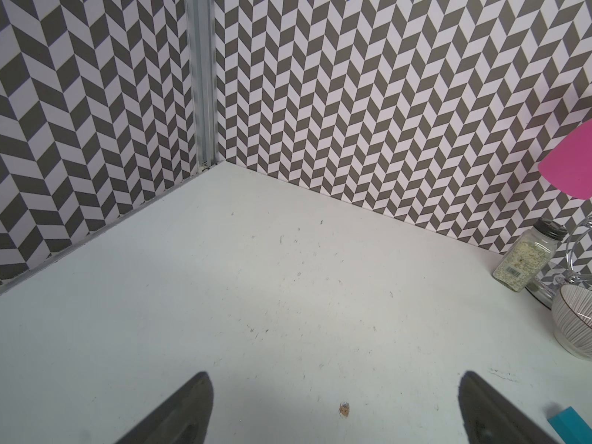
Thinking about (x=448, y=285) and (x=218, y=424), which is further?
(x=448, y=285)

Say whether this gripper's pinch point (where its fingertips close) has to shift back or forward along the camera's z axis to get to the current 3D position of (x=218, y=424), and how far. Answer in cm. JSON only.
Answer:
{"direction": "forward", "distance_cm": 10.3}

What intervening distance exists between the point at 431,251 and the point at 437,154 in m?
0.172

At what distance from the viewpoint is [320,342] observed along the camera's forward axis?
0.256 meters

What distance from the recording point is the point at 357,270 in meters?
0.359

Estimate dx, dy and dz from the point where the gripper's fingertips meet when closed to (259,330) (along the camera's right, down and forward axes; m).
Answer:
(-0.050, 0.050, 0.171)

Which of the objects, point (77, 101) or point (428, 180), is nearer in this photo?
point (77, 101)

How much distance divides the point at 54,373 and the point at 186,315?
9.3 cm

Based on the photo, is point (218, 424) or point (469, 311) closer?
point (218, 424)

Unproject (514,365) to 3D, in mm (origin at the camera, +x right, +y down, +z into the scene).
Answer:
(271, 166, 262)

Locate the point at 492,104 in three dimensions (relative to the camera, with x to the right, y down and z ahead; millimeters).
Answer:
(333, -188, 393)

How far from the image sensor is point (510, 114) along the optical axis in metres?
0.390

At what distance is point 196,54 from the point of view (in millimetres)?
491

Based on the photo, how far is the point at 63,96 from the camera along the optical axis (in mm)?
339

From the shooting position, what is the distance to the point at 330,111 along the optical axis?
47.9 cm

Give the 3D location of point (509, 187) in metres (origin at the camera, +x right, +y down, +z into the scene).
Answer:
(0.414, -0.065, 0.434)

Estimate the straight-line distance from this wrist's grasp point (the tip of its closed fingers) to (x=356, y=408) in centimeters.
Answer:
16.1

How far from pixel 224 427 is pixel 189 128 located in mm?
501

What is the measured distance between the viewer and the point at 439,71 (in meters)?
0.399

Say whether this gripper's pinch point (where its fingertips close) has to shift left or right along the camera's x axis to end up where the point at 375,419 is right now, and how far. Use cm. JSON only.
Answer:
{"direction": "right", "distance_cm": 5.8}

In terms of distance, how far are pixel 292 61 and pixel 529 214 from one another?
532 millimetres

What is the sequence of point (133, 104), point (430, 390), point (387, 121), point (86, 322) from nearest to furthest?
point (430, 390)
point (86, 322)
point (133, 104)
point (387, 121)

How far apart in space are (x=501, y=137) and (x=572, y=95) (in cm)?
10.5

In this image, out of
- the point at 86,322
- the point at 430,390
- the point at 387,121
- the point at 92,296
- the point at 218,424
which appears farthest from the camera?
the point at 387,121

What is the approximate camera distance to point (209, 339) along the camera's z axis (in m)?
0.246

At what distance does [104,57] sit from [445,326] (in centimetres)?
54.2

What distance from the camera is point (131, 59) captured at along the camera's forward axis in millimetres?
402
